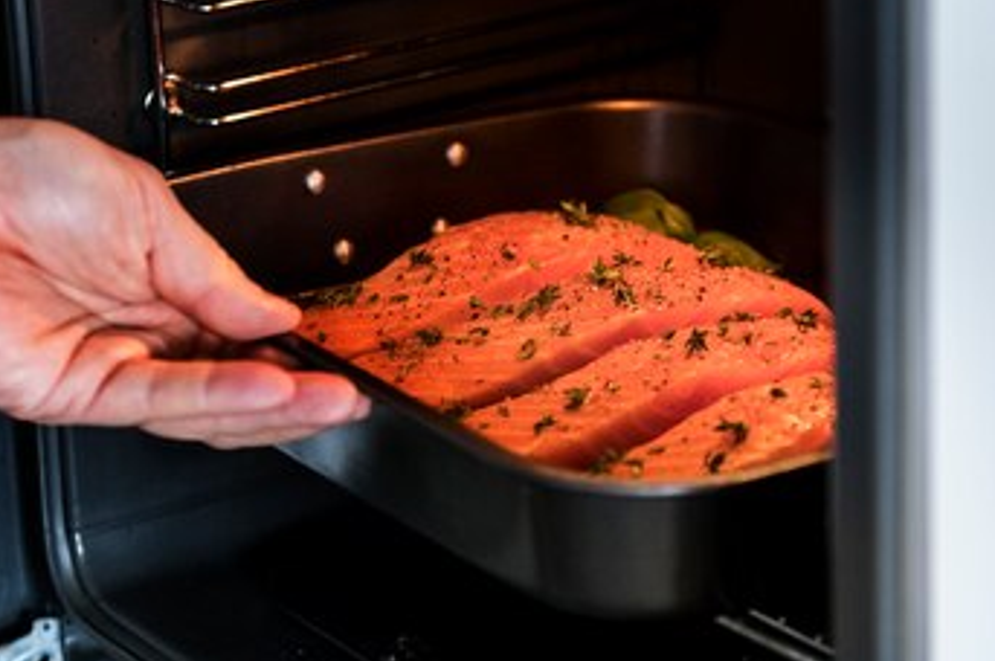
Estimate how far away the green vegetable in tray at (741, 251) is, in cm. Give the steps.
Edges: (695, 236), (779, 269)
Actual size: about 3.5 cm
Size in the image = sqrt((779 - 695)^2 + (269 - 236)^2) = 90 px
Focal length: about 4530 px
Distance = focal length * actual size / size in the image = 4530 * 3.5 / 90 = 176.2 cm
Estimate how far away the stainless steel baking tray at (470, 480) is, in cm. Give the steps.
Edges: (180, 195), (821, 195)
Actual size: about 24.6 cm
Size in the image = 821 - 180 = 641 px
Distance = focal length * actual size / size in the image = 4530 * 24.6 / 641 = 173.9 cm
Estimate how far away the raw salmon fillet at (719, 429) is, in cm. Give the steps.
Edges: (605, 469), (836, 406)
Actual size: about 8.1 cm
Size in the image = sqrt((836 - 605)^2 + (469 - 406)^2) = 239 px
Distance = focal length * actual size / size in the image = 4530 * 8.1 / 239 = 153.5 cm
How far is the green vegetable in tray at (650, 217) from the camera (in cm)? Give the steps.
Edges: (606, 201), (696, 234)
Actual size: about 3.8 cm
Size in the image = sqrt((696 - 606)^2 + (234 - 201)^2) = 96 px
Distance = focal length * actual size / size in the image = 4530 * 3.8 / 96 = 179.3 cm
